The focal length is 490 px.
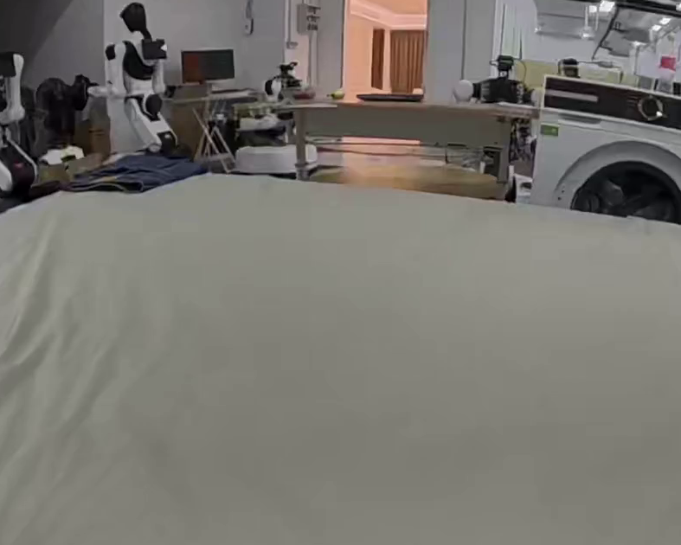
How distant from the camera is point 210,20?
17.810 feet

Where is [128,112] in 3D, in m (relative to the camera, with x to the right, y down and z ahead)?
(-1.678, -1.279, 3.578)

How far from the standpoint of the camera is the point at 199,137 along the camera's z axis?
4554 mm

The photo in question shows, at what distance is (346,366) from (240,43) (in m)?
6.47

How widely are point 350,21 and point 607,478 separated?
6947mm

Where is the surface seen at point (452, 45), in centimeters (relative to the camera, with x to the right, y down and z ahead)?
(129.3, -288.7, 570.0)

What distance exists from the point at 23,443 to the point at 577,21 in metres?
8.45

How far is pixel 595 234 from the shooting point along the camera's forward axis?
72.1cm

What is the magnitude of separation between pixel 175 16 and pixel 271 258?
18.286ft

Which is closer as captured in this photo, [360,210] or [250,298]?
[250,298]

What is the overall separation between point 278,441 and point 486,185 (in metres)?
1.65

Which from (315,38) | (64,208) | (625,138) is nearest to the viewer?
(64,208)

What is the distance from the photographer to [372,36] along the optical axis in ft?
21.26

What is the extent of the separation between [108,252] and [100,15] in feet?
16.10

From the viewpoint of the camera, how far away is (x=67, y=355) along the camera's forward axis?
0.38 metres

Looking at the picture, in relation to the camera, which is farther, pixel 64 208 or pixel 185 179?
pixel 185 179

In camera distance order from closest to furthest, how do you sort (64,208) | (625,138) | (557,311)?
(557,311) → (64,208) → (625,138)

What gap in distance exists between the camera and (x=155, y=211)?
2.718 feet

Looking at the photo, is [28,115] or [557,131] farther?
[28,115]

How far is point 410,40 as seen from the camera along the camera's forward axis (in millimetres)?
6286

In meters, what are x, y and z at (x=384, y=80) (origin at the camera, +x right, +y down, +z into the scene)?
(0.549, -2.729, 6.647)

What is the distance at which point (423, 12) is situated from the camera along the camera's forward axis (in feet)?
19.80

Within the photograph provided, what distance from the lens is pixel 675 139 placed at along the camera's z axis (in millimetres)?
1065
